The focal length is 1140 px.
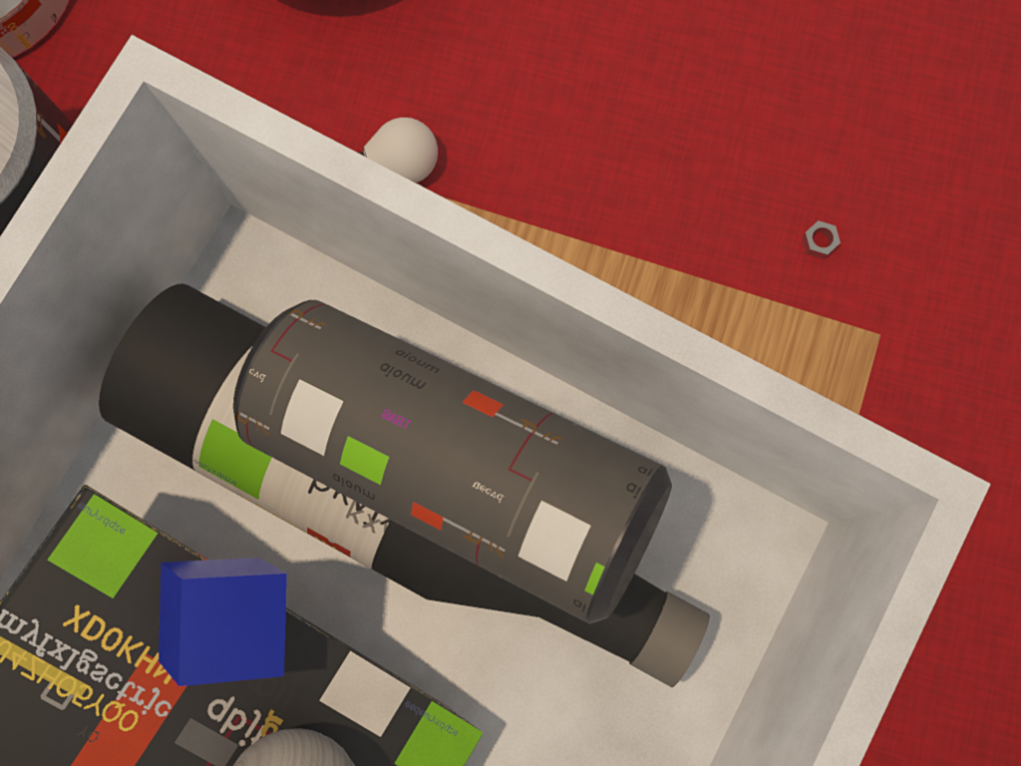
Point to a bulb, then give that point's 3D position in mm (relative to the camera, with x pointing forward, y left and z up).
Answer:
(404, 149), at (454, 42, 94)

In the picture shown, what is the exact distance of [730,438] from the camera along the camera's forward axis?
15.86 inches

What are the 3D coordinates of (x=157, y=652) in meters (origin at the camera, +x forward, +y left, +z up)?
(0.364, 0.113, -0.086)

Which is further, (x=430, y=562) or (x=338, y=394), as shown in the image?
(x=430, y=562)

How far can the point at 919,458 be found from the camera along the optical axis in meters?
0.34

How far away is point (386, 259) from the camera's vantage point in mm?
420

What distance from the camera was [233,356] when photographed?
405mm

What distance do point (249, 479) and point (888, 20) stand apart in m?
0.33

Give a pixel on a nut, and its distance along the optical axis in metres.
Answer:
(827, 231), 0.473 metres

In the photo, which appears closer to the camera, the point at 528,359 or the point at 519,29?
the point at 528,359

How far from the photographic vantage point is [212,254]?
471 millimetres

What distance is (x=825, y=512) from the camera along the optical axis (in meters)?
0.44

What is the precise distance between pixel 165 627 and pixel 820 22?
1.196ft

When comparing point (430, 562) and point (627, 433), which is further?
point (627, 433)

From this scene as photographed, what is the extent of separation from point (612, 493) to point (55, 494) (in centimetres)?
24.6

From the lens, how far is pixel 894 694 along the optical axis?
1.454 ft

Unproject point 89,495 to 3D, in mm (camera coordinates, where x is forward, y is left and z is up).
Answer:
(358, 133, -35)

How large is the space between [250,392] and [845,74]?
29.7cm

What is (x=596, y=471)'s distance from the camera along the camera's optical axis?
1.082 feet
